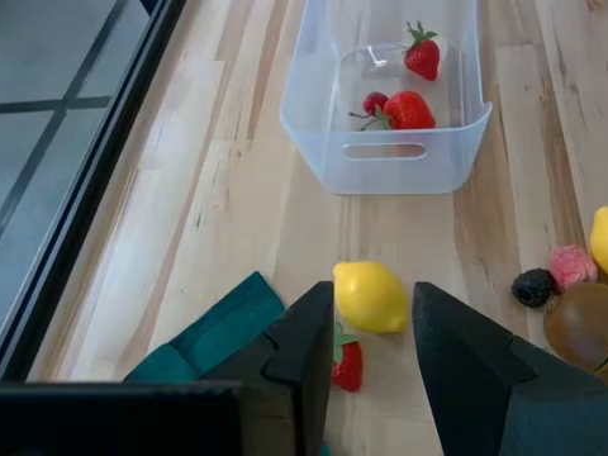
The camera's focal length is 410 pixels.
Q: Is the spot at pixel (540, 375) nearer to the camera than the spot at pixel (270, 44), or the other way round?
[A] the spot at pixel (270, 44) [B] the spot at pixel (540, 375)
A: B
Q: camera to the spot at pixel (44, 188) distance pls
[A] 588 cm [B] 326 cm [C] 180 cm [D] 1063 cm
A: C
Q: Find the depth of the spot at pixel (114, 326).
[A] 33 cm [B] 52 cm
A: A
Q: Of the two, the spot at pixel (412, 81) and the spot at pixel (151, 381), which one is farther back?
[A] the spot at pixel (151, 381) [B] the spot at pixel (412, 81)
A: B
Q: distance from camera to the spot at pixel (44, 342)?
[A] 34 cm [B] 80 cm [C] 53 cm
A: A
